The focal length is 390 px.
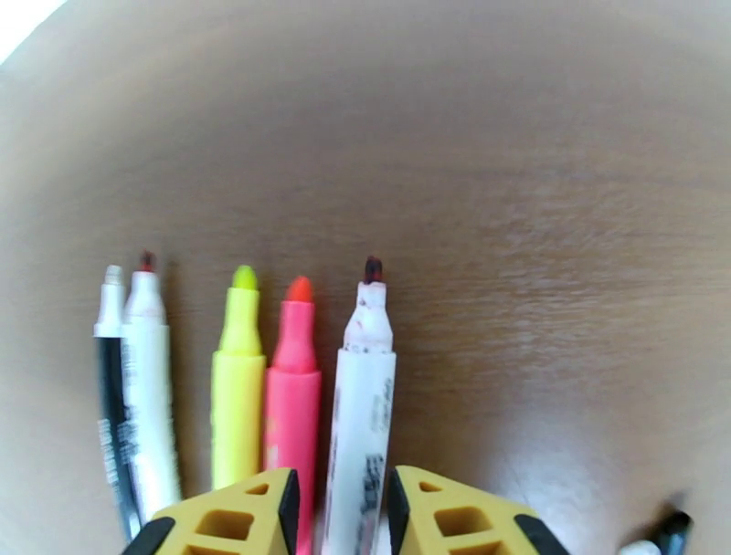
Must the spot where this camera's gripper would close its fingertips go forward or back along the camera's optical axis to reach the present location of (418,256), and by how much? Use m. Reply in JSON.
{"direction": "forward", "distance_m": 0.019}

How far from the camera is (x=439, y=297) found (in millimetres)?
107

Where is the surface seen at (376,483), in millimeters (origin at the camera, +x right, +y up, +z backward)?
(8, -52, -94)

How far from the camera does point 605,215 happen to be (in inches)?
3.81

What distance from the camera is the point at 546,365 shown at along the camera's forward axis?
0.322 ft

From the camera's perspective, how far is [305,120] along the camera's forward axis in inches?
4.75

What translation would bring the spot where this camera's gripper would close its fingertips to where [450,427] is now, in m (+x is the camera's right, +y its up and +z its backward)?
(0.027, 0.009, -0.012)

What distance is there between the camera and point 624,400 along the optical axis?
0.091 meters

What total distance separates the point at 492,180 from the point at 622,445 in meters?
0.095

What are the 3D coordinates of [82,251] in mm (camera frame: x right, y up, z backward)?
(-119, 17, -141)

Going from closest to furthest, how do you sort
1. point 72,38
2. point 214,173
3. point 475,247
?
point 475,247
point 214,173
point 72,38

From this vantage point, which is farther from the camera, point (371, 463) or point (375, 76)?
point (375, 76)

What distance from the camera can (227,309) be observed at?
0.121 metres

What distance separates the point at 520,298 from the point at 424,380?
0.118 ft

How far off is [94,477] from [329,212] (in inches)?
6.28

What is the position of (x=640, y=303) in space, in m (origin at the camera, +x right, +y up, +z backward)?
(0.090, -0.004, -0.092)

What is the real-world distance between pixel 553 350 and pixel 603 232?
40mm

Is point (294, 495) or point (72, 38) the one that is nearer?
point (294, 495)

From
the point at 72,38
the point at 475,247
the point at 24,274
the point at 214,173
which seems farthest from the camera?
the point at 72,38

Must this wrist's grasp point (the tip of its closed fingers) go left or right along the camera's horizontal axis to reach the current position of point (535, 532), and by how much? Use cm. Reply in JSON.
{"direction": "right", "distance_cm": 3.5}

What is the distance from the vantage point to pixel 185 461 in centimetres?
12.0

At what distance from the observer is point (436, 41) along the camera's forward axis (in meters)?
0.113

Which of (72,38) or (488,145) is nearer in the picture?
(488,145)

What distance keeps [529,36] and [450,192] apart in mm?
75

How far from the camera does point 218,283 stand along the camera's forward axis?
12.2 cm

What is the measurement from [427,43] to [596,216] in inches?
3.25

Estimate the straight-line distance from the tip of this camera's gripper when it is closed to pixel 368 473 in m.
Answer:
0.005
